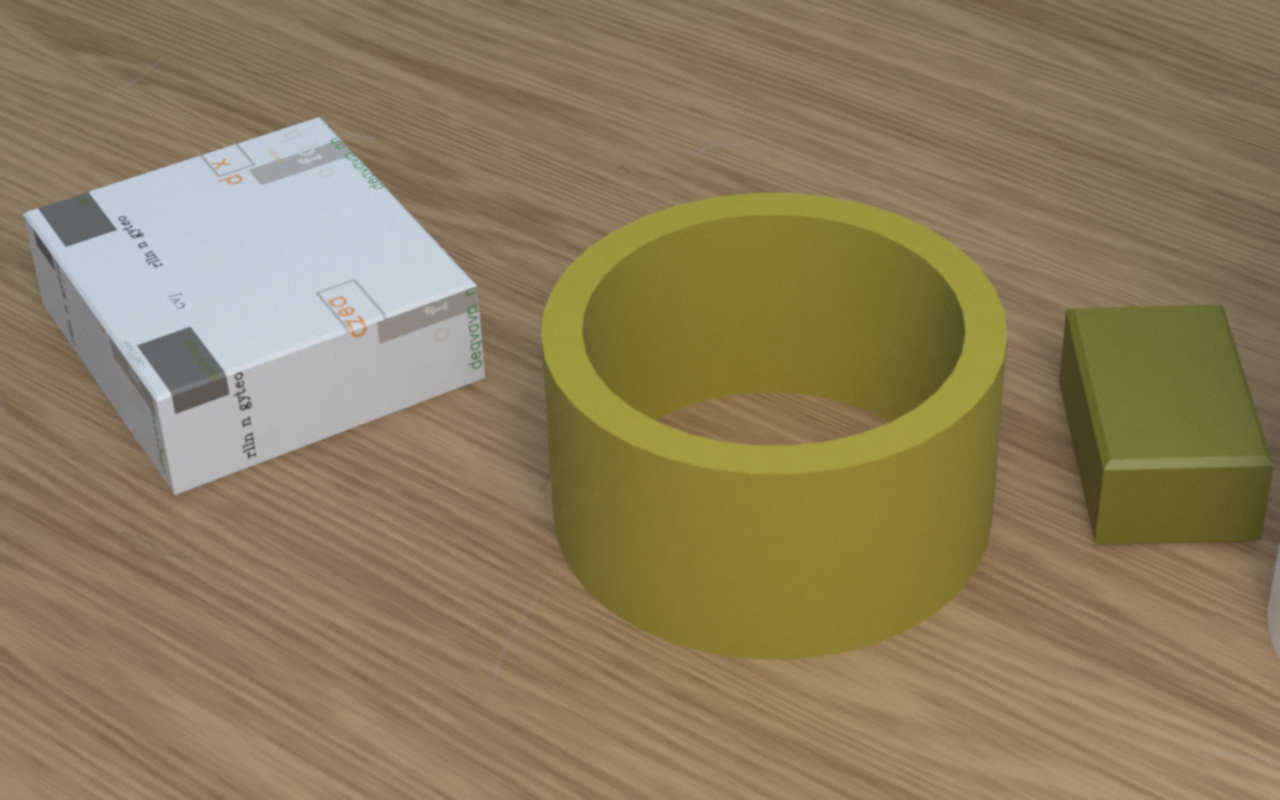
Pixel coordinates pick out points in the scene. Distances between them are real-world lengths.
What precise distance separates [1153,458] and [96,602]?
21.6cm

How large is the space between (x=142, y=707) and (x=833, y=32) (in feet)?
0.95

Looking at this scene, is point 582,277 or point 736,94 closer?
point 582,277

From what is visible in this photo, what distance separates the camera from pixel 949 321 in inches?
19.95

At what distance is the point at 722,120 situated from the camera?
641 millimetres

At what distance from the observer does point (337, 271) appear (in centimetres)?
54.7

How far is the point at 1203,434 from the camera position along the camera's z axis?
0.50 m

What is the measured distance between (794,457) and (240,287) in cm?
14.7

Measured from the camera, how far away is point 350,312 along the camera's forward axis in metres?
0.54

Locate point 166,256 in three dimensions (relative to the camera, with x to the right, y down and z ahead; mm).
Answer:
(-105, -32, 554)

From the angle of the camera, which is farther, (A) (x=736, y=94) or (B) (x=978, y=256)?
(A) (x=736, y=94)

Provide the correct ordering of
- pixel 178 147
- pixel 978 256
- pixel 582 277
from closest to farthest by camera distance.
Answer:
pixel 582 277, pixel 978 256, pixel 178 147

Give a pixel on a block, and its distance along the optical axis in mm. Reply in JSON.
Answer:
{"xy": [1163, 425], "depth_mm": 505}

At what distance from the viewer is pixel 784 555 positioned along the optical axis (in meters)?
0.47

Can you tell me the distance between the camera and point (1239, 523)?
0.51 metres

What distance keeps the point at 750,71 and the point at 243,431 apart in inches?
7.71

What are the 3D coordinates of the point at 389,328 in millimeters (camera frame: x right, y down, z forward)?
(-54, -15, 537)

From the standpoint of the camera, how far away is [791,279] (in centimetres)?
53.3
